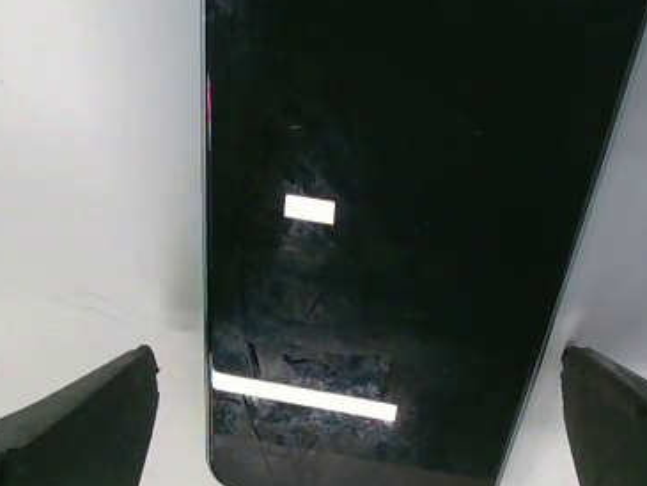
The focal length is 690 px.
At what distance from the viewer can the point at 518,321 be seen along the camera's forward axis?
13.7 centimetres

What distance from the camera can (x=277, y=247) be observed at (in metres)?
0.139

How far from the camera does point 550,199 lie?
124mm

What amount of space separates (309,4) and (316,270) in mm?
51

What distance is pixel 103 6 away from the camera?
12.9 centimetres

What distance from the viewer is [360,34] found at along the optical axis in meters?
0.116

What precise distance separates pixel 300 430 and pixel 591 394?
0.068m

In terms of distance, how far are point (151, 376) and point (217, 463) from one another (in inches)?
1.44

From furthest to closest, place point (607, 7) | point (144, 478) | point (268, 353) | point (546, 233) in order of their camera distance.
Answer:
point (144, 478)
point (268, 353)
point (546, 233)
point (607, 7)

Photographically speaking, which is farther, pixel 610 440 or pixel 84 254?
pixel 84 254

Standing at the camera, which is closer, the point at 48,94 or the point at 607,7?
the point at 607,7

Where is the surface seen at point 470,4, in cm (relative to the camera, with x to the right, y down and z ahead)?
(2.3, -3.8, 11.1)

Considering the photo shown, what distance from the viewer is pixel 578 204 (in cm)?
12.3

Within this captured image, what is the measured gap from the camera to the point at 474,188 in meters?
0.125

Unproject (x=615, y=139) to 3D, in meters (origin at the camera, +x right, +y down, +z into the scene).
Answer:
(0.053, -0.019, 0.124)

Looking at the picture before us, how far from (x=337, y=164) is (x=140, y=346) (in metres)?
0.064

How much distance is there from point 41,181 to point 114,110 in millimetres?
25

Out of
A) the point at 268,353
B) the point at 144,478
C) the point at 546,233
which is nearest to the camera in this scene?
the point at 546,233

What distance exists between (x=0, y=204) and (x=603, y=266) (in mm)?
128

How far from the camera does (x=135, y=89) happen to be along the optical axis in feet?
0.446

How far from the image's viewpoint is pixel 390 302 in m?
0.140

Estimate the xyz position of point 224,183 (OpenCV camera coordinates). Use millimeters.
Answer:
(-19, -11, 134)

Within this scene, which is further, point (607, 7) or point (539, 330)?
point (539, 330)
